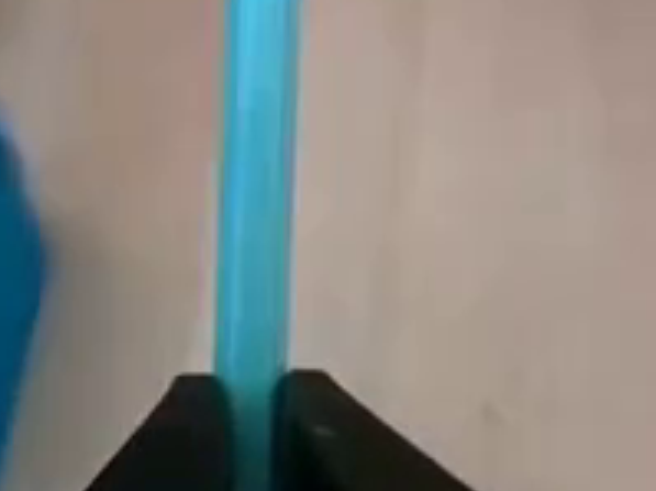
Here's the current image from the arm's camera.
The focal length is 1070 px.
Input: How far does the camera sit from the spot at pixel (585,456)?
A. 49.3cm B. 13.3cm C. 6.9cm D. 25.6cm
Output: D. 25.6cm
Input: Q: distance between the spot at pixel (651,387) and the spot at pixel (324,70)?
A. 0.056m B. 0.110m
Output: B. 0.110m
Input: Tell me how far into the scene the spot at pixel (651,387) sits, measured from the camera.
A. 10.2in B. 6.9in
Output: A. 10.2in
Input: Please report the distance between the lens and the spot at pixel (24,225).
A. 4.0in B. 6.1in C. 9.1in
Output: C. 9.1in
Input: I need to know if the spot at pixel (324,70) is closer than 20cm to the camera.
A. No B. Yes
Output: A. No
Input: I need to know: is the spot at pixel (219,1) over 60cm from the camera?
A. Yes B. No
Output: B. No
